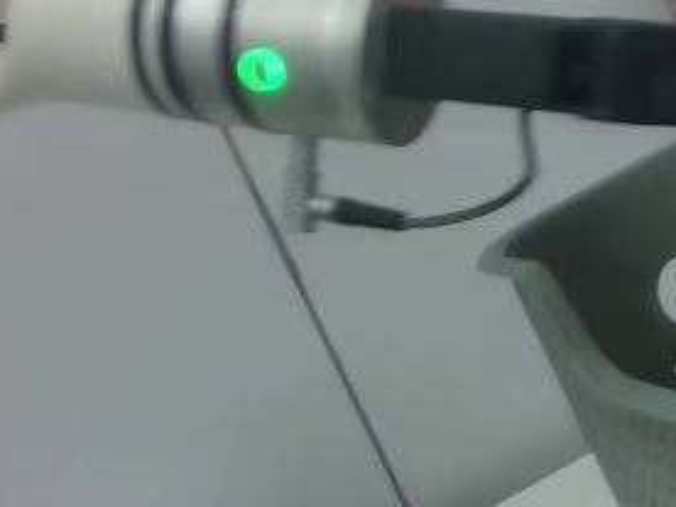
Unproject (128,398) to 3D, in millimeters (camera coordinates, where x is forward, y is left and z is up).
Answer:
(784, 111, -76)

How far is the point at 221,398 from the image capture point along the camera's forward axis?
0.80 m

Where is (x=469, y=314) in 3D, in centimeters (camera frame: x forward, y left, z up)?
(82.3, -7.3, -3.4)

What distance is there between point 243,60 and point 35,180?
0.34 meters

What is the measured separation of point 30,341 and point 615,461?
1.279 ft

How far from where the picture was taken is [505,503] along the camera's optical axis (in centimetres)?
80.3

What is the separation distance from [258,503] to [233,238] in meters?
0.15

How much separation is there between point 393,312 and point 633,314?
0.30 m

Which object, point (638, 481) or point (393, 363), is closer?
point (638, 481)

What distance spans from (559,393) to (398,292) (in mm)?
113

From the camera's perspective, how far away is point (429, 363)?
82.1 centimetres

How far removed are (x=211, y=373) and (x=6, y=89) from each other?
0.32 metres

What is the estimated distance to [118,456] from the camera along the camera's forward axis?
785 mm

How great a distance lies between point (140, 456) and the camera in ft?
2.59

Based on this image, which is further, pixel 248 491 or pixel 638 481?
pixel 248 491

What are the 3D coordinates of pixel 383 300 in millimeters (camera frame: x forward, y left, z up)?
(811, -25, -25)

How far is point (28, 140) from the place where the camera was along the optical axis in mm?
759

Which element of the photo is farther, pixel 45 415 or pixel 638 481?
pixel 45 415

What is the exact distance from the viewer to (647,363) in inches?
20.70

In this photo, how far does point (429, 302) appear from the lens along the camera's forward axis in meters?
0.82

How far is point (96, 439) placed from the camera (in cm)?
78.2
